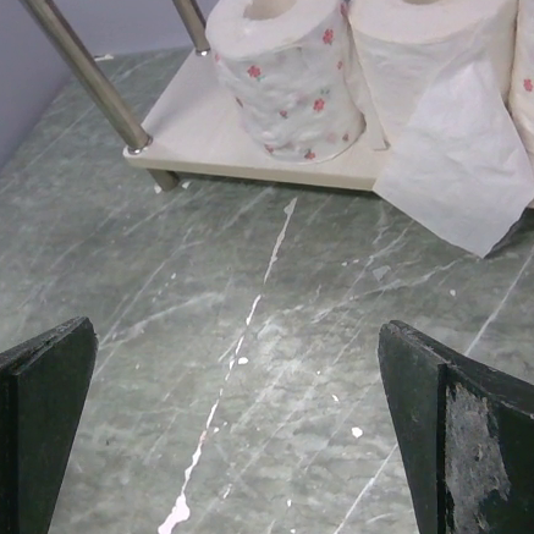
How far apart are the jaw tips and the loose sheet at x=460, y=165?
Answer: approx. 24 cm
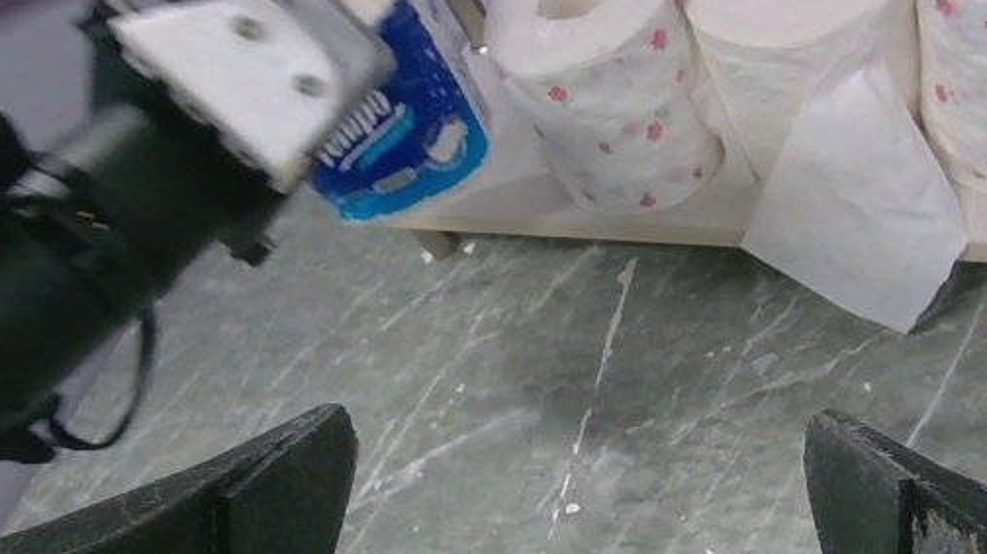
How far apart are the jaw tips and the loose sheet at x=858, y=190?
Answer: approx. 26 cm
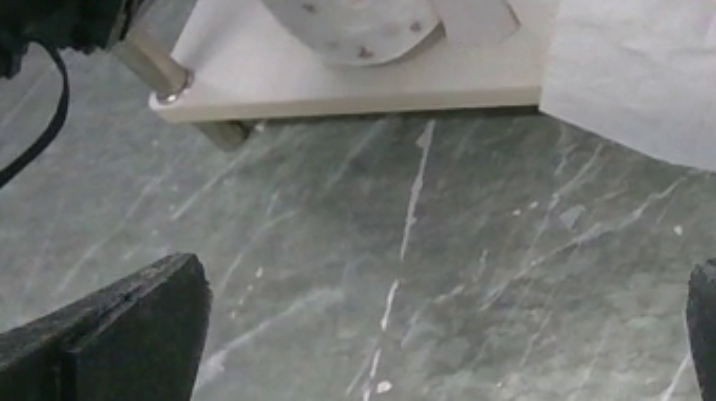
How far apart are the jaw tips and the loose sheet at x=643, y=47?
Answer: approx. 26 cm
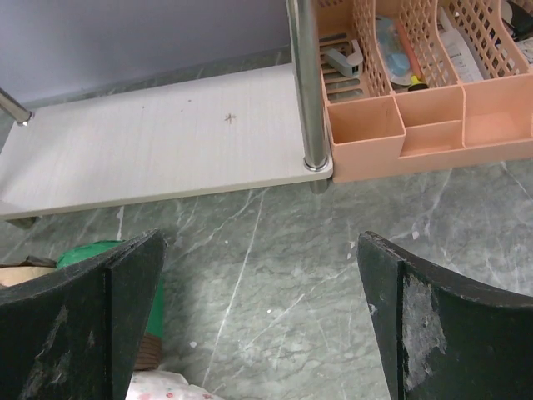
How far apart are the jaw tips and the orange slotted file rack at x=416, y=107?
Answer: approx. 34 cm
